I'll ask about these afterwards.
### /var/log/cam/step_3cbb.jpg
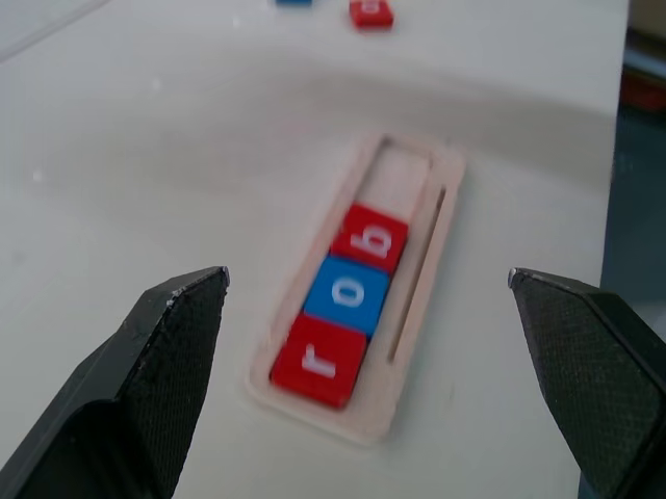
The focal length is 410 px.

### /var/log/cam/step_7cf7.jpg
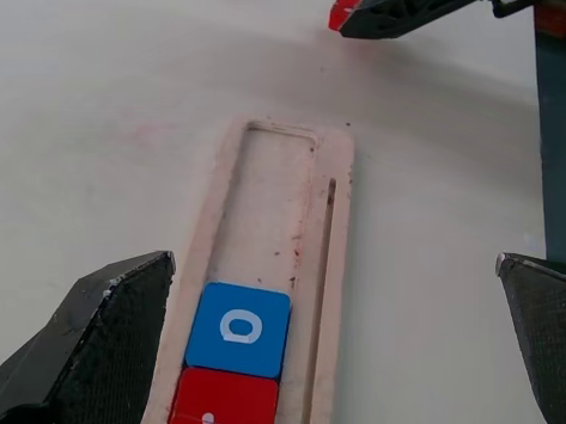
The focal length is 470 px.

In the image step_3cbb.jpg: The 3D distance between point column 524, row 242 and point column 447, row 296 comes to 0.06 metres.
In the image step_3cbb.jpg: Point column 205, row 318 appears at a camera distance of 0.09 metres.
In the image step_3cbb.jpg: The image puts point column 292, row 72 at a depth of 0.28 metres.
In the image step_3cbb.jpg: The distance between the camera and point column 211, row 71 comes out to 0.27 metres.
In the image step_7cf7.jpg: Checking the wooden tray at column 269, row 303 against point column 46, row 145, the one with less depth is the wooden tray at column 269, row 303.
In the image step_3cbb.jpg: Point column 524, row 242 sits 0.21 metres from the camera.
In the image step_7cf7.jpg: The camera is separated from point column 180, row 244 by 0.19 metres.
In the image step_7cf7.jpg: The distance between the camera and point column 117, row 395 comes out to 0.07 metres.
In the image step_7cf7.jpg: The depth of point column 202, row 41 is 0.26 metres.
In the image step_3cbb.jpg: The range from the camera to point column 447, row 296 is 0.19 metres.
